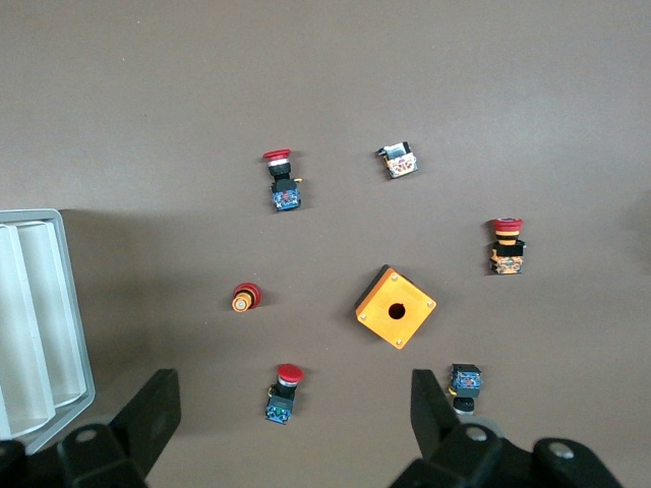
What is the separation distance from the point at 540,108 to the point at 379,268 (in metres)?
0.308

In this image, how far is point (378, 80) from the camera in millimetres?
523

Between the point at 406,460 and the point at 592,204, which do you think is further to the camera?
the point at 406,460

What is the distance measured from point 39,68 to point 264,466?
0.646m

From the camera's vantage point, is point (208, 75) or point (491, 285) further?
point (491, 285)

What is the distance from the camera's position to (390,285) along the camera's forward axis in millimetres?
498

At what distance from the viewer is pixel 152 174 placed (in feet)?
1.770

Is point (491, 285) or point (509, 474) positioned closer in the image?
point (509, 474)

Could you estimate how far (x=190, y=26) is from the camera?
0.514 metres

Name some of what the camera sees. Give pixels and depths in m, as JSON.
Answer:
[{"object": "red-capped push button", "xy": [282, 393], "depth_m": 0.565}]

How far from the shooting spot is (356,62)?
0.520 meters

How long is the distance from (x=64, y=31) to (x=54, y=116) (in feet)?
0.363

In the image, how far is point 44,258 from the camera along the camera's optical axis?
51.6cm

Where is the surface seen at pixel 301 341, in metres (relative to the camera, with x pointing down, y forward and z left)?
(0.135, 0.572, 0.039)

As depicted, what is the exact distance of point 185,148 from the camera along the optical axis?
0.535 metres

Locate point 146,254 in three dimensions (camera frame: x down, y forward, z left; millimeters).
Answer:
(9, 555, 256)

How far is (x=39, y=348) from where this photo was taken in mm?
485

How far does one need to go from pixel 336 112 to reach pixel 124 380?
49.4 centimetres
